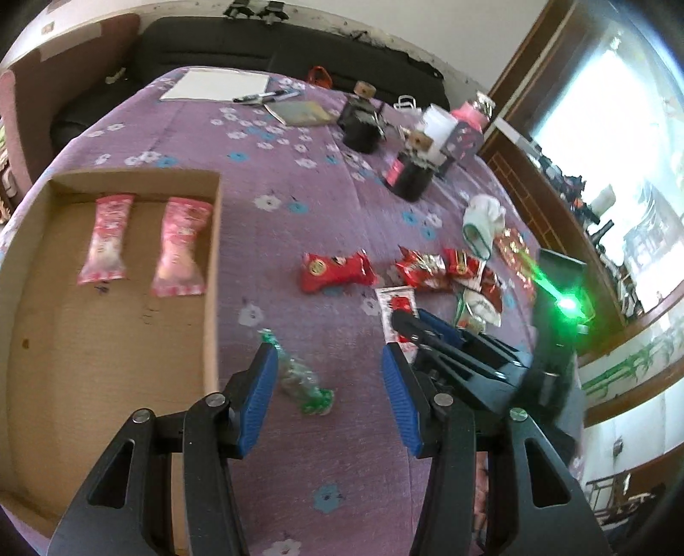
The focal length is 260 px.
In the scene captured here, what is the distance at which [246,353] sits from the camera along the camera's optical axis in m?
0.175

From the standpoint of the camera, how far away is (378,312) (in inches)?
9.15

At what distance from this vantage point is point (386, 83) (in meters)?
1.127

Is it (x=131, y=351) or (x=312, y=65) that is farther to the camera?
(x=312, y=65)

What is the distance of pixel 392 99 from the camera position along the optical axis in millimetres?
1183

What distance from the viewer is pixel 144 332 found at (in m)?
0.149

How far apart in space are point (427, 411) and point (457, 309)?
0.212 metres

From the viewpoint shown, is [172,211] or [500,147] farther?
[500,147]

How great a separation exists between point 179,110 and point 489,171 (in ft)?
2.364

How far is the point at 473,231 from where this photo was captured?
1.061 feet

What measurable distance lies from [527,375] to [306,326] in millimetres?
157

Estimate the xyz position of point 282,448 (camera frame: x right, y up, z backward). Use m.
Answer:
(-0.031, -0.111, -0.148)

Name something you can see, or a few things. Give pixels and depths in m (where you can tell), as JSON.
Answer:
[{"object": "notebook", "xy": [299, 112], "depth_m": 0.385}, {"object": "green-and-clear candy wrapper", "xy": [301, 378]}, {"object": "cardboard tray", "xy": [213, 239], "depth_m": 0.183}]

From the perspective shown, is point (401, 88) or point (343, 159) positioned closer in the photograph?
point (343, 159)

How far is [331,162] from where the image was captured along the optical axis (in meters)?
0.332

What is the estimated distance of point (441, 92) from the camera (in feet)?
3.904

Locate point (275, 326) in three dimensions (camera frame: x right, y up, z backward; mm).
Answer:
(-41, -34, -193)

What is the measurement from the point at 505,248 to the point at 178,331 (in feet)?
1.548
